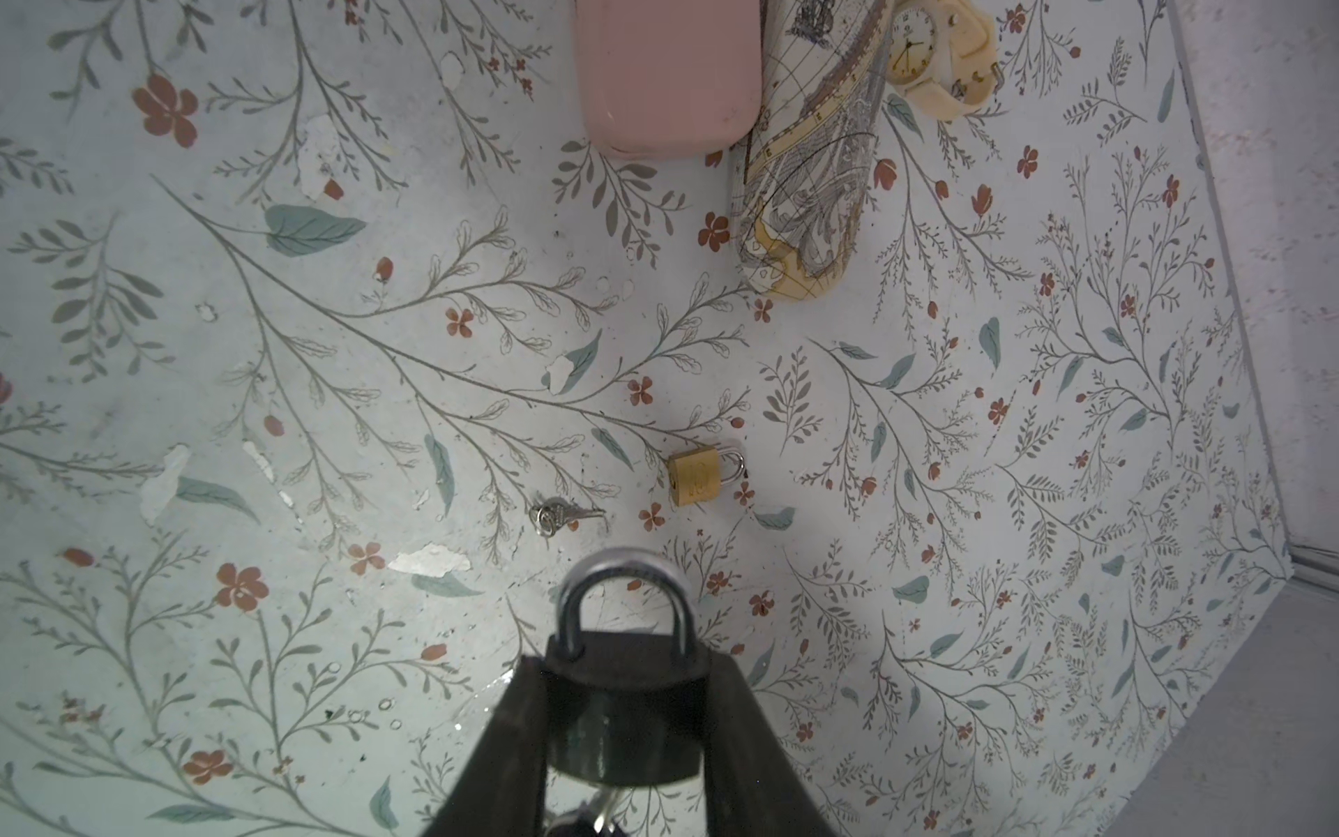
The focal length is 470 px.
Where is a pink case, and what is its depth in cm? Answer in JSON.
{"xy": [670, 72], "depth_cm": 17.5}
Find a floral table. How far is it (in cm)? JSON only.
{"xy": [290, 363], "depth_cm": 18.1}
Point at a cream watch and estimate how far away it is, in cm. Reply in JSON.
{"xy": [935, 58], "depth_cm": 21.6}
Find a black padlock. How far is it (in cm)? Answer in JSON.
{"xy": [626, 724], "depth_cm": 8.0}
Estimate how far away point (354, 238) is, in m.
0.18
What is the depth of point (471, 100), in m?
0.18
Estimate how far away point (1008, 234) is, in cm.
28.5
